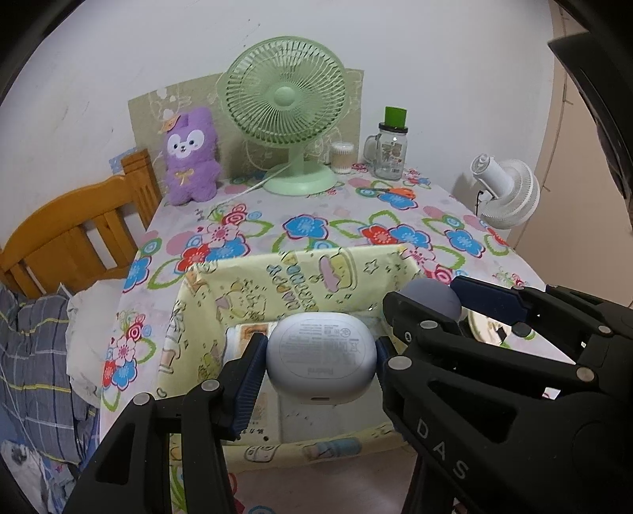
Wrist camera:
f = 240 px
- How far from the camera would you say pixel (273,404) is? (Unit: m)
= 0.175
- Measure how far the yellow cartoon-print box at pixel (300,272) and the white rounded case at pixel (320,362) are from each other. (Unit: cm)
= 11.7
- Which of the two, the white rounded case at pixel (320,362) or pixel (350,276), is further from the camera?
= pixel (350,276)
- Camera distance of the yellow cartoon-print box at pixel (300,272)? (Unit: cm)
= 20.8
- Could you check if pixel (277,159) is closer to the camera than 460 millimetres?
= No
